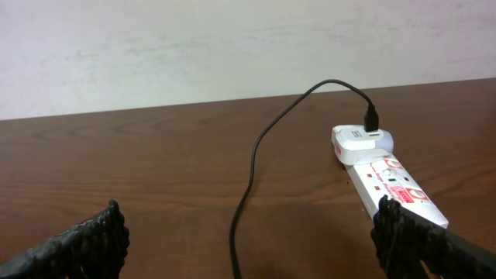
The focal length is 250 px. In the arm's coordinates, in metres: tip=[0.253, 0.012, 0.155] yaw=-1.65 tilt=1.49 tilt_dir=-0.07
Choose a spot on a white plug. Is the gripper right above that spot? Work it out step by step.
White plug: at (362, 147)
Going straight down, the gripper lands: below the picture
Gap right in the picture ≈ 0.133 m
Gap up in the picture ≈ 0.205 m
Picture right, in the arm's axes = (cos(yaw), sin(yaw)) = (cos(-1.65), sin(-1.65)) = (-0.079, -0.997)
Picture up, in the arm's axes = (-sin(yaw), cos(yaw)) = (0.997, -0.079)
Move = gap right * picture right + gap up * picture up = 0.133 * (-0.079, -0.997) + 0.205 * (0.997, -0.079) = (0.194, -0.149) m
Target = tip + move = (0.253, 0.012) + (0.194, -0.149) = (0.447, -0.137) m
Distance to move = sqrt(0.194^2 + (-0.149)^2) = 0.245 m
Lined up (within 0.02 m)? 0.245 >= 0.02, so no
